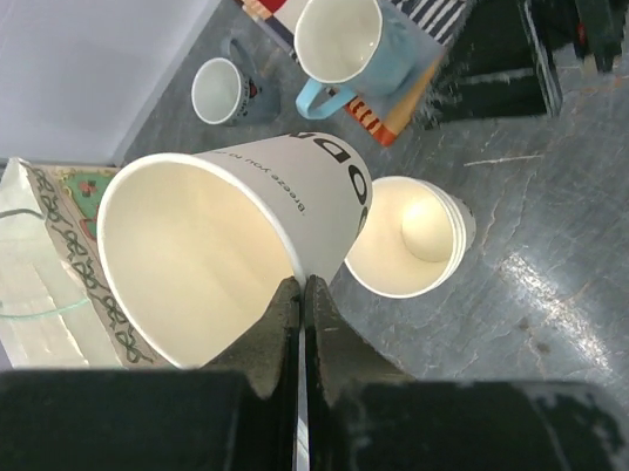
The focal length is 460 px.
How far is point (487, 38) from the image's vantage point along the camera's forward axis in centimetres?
21.0

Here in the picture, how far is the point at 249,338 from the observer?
9.3 centimetres

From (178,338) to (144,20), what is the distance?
1.728ft

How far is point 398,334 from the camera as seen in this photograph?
495 mm

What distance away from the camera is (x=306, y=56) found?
0.396m

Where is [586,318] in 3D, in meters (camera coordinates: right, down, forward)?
(0.238, 0.073, 0.405)

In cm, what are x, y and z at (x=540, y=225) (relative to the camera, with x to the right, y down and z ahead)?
(20.4, -0.9, 41.6)

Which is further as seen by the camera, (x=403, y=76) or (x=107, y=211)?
(x=403, y=76)

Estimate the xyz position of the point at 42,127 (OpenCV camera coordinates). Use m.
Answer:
(-0.363, -0.145, 0.603)

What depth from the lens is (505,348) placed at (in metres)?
0.441

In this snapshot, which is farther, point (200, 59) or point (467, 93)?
point (200, 59)

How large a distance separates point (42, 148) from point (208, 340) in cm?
58.6

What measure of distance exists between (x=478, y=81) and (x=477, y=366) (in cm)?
31.8

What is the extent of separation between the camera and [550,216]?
411 millimetres

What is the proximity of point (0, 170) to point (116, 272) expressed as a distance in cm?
55.0

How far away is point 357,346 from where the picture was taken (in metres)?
0.089

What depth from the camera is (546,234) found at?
415 millimetres

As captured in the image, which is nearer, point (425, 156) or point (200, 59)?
point (425, 156)

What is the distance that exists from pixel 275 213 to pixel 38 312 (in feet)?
1.015

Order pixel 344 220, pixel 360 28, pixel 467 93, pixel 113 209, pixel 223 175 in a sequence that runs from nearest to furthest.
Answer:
pixel 223 175, pixel 113 209, pixel 344 220, pixel 467 93, pixel 360 28

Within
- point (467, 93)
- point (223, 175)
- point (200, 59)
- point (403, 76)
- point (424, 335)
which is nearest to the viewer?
point (223, 175)

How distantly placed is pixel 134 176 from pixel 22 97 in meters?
0.525

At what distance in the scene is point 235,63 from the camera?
47.0cm
